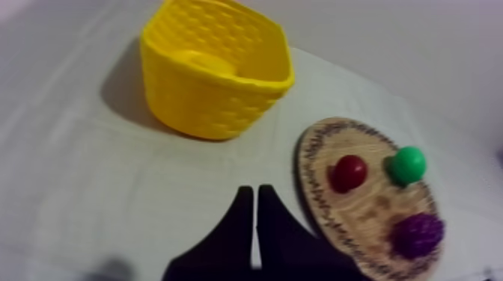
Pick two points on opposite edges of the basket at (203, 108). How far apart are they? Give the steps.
Physical size ≈ 18.4 cm
Opposite edges: (142, 70), (293, 70)
Size in pixels = 293 − 142 = 151 px
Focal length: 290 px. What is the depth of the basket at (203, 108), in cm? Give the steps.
Distance from the camera = focal length × physical size ÷ size in pixels = 290 × 18.4 ÷ 151 = 35.3 cm
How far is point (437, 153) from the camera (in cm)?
66.3
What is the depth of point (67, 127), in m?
0.31
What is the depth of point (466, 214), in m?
0.52
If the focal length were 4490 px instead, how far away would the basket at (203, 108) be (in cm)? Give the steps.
Distance from the camera = focal length × physical size ÷ size in pixels = 4490 × 18.4 ÷ 151 = 547.1 cm
